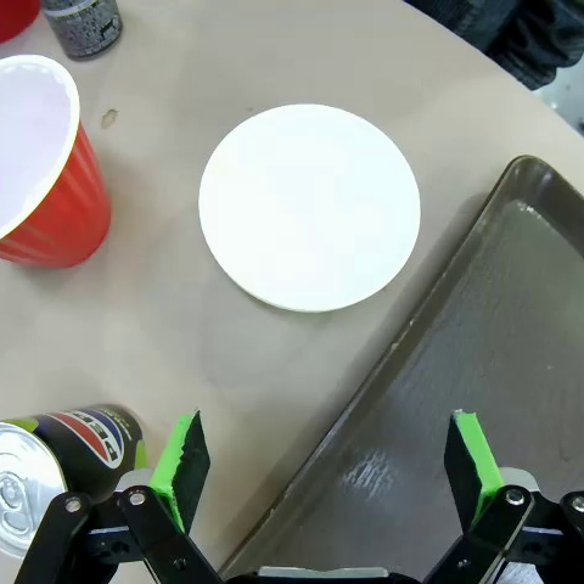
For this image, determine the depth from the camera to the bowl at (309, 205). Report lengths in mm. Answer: about 217 millimetres
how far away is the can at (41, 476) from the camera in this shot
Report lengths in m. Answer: about 0.120 metres
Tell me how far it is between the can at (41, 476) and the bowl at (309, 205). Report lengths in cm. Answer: about 17.0 centimetres
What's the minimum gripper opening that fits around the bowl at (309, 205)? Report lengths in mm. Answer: about 112 millimetres
